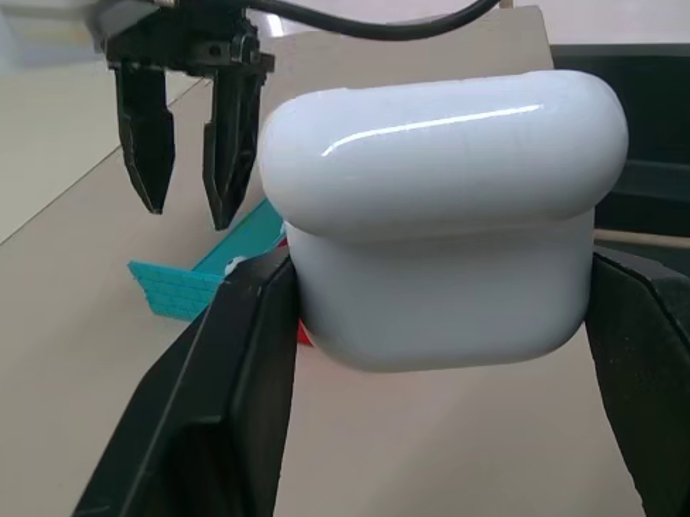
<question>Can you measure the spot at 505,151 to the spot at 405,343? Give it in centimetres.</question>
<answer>Close to 3.6 cm.</answer>
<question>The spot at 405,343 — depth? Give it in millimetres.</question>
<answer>That's 90 mm.</answer>
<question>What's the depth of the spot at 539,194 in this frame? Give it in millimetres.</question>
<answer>It's 71 mm away.</answer>
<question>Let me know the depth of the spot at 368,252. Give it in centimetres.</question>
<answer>I'd estimate 8.4 cm.</answer>
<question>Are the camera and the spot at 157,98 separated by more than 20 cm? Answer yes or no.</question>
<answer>Yes.</answer>
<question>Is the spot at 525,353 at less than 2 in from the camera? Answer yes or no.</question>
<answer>No.</answer>
